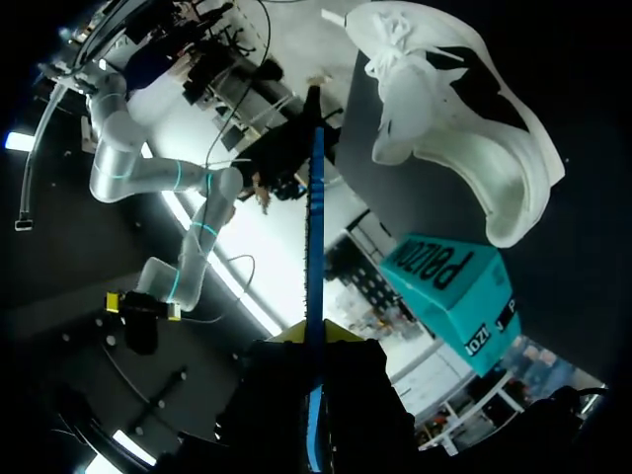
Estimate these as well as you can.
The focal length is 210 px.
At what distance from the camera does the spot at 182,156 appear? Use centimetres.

309.1

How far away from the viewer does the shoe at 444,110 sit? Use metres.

0.103

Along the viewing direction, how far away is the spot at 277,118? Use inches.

116.1

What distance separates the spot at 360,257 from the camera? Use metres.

2.821

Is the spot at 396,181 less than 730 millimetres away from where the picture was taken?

yes

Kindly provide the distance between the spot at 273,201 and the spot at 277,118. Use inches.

55.4

